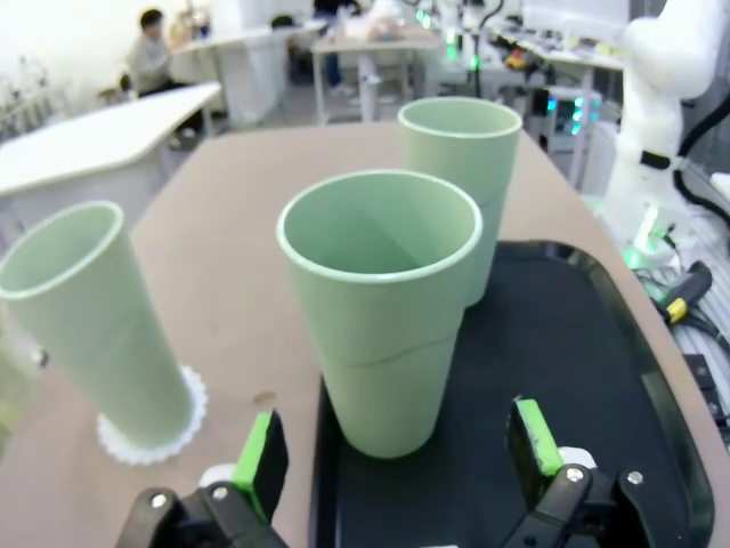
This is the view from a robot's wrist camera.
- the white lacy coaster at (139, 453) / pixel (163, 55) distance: 3314 millimetres
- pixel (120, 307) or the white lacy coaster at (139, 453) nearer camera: Pixel (120, 307)
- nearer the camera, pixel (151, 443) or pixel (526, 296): Pixel (151, 443)
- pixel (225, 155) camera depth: 661 millimetres
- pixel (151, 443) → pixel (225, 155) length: 529 millimetres
